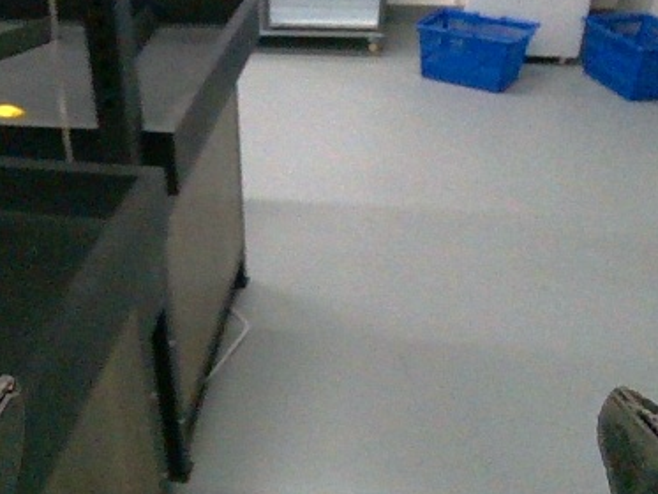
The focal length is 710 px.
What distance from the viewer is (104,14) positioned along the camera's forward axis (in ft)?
2.727

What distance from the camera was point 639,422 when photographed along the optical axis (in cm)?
9.6

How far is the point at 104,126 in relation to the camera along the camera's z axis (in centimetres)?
88.7

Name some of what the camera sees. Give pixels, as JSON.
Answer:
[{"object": "yellow fruit", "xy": [0, 112]}]

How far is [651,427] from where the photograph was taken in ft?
0.307
